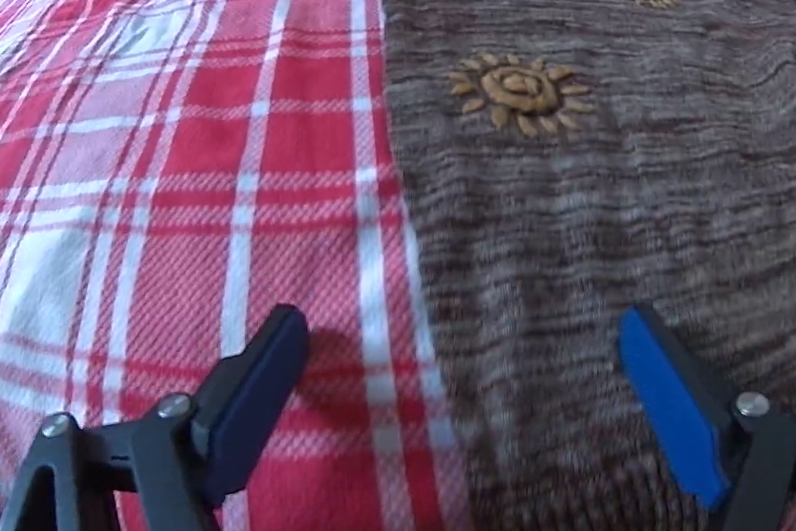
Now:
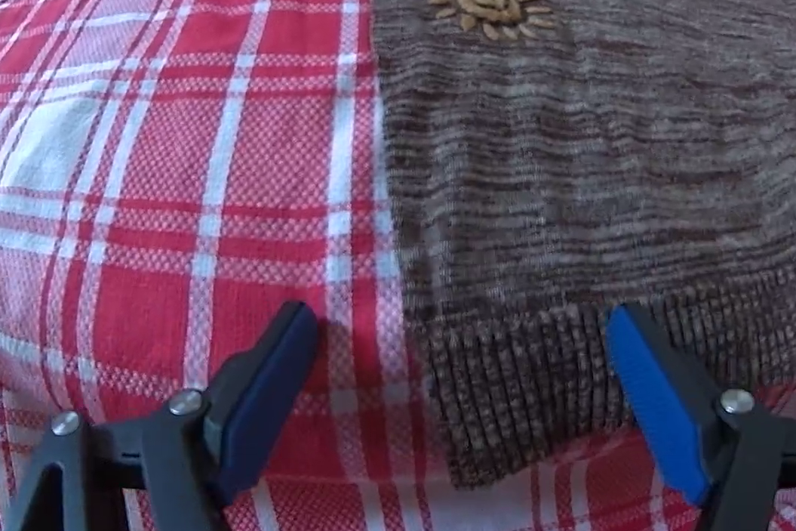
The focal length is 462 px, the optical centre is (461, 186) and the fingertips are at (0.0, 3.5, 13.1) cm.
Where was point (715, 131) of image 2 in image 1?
[775, 213]
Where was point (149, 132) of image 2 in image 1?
[148, 277]
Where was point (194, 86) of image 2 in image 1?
[192, 218]
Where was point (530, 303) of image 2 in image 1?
[605, 463]
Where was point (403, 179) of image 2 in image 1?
[451, 335]
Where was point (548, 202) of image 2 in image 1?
[614, 343]
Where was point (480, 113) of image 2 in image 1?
[530, 240]
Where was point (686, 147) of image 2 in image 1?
[749, 242]
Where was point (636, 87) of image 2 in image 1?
[691, 175]
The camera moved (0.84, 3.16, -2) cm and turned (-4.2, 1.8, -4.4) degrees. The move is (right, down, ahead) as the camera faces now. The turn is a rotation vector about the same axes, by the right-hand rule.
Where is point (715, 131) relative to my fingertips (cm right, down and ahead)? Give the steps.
Match in image 1: (775, 213)
Lens distortion: too large to triangulate
Depth by eye ~ 17.1 cm
Right of the camera ~ 10.6 cm
Down from the camera ~ -2.3 cm
From the fingertips = (right, down, depth) - fingertips = (10.6, -2.3, 17.1) - (0.0, 3.5, 13.1) = (10.6, -5.8, 4.0) cm
If I closed now, would that point be between the fingertips? no
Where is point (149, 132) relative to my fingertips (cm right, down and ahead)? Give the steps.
Match in image 1: (148, 277)
Lens distortion: too large to triangulate
Depth by eye ~ 13.6 cm
Right of the camera ~ -11.1 cm
Down from the camera ~ -1.9 cm
From the fingertips = (right, down, depth) - fingertips = (-11.1, -1.9, 13.6) - (0.0, 3.5, 13.1) = (-11.1, -5.4, 0.5) cm
If I closed now, would that point be between the fingertips? no
